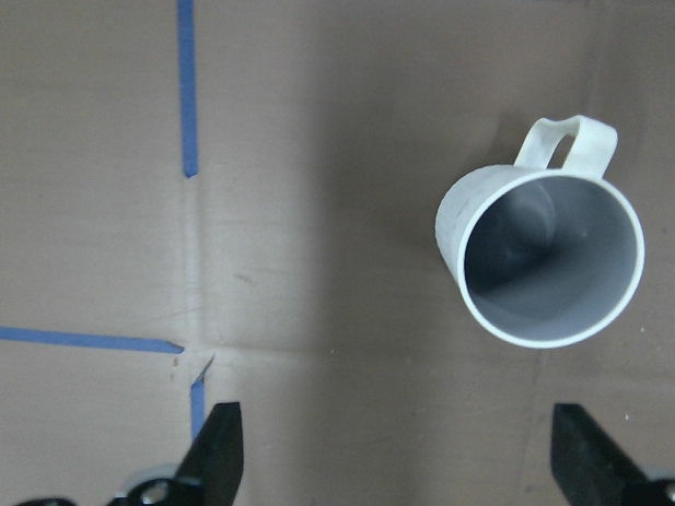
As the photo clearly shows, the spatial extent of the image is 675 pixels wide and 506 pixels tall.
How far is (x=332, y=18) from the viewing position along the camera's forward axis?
11.37 inches

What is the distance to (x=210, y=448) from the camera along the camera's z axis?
12.1 centimetres

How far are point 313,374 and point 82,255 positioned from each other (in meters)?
0.173

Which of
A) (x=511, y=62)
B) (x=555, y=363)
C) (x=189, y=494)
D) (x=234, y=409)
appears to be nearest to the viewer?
(x=189, y=494)

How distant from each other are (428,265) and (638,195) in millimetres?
133

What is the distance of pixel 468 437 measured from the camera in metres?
0.353

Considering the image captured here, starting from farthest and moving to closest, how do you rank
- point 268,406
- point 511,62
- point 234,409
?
point 268,406
point 511,62
point 234,409

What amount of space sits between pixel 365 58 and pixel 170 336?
0.221m

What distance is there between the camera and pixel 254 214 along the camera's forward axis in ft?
1.055

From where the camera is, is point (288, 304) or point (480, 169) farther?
point (288, 304)

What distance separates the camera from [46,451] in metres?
0.381

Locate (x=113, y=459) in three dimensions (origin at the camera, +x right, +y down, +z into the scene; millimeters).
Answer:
(-166, 154, 378)

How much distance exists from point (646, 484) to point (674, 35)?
10.72 inches

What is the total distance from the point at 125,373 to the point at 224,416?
0.254m

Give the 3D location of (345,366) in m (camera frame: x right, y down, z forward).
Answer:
(0.005, 0.077, 0.345)

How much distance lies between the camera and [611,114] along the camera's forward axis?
0.293 metres

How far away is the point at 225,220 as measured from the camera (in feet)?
1.062

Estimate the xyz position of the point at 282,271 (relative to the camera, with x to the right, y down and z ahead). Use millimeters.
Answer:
(-36, 12, 330)

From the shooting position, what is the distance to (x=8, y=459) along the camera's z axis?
38.5 cm

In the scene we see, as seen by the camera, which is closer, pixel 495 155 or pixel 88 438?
pixel 495 155

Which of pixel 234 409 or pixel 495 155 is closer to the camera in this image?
pixel 234 409

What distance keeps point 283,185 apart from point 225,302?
0.290ft

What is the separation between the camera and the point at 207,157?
0.314 metres
